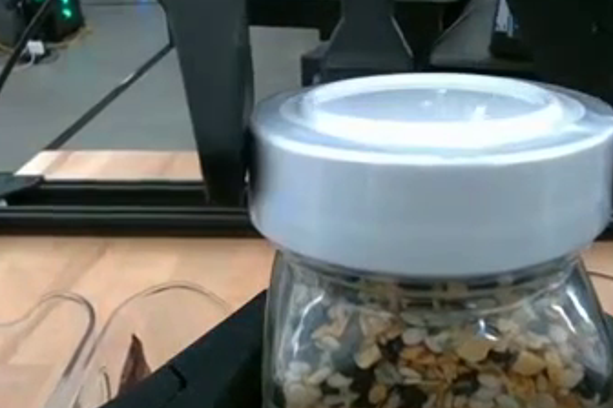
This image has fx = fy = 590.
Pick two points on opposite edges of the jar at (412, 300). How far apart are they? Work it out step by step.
Physical size ≈ 3.9 cm
Edges: (269, 302), (596, 299)
Apparent size = sqrt((596 - 269)^2 + (302 - 299)^2) = 327 px
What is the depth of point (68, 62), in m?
3.820
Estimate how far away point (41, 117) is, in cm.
303.1
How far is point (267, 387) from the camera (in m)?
0.067
